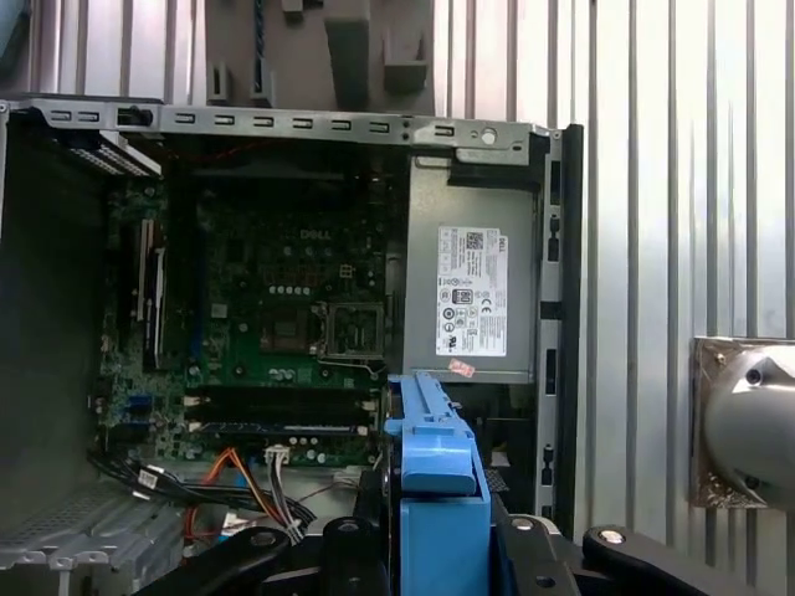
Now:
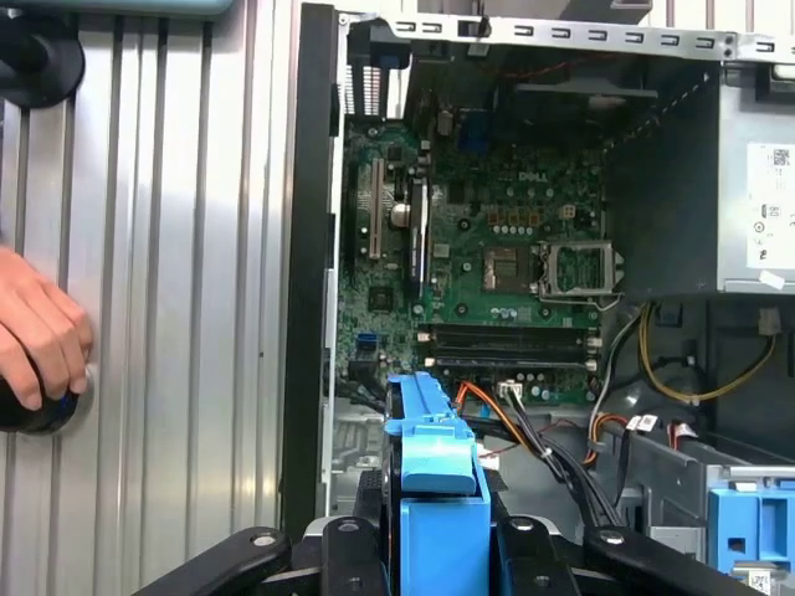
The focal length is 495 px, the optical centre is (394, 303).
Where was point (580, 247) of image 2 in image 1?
[355, 309]
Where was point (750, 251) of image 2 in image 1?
[439, 338]
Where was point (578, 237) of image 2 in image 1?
[359, 297]
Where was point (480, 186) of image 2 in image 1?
[259, 245]
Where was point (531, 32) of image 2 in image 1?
[192, 120]
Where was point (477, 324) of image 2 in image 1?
[255, 386]
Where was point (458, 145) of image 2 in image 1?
[234, 204]
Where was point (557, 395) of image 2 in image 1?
[337, 457]
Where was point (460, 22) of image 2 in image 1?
[120, 111]
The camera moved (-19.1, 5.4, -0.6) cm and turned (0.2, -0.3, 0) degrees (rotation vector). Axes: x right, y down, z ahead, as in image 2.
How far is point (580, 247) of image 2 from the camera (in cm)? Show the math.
In image 1: (355, 309)
Lens distortion: small
With the camera's turn undone = (355, 309) rotated by (-0.2, 0.3, 0) degrees = (358, 311)
Disparity in x = 358 - 580 = -222 px
Pixels from centre = 358 - 394 = -36 px
Depth = (focal length * move right - pixels from centre * move ahead) / disparity = (495 * (-19.1) - (-36) * (-0.6)) / (-222) = (-9454.5 - 21.6) / (-222) = -9476.1 / (-222) = 42.7 cm
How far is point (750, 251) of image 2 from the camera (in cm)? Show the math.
In image 1: (439, 338)
Lens distortion: small
With the camera's turn undone = (439, 338) rotated by (-0.2, 0.3, 0) degrees = (442, 340)
Disparity in x = 442 - 750 = -308 px
Pixels from centre = 442 - 394 = 48 px
Depth = (focal length * move right - pixels from centre * move ahead) / disparity = (495 * (-19.1) - 48 * (-0.6)) / (-308) = (-9454.5 - (-28.8)) / (-308) = -9425.7 / (-308) = 30.6 cm
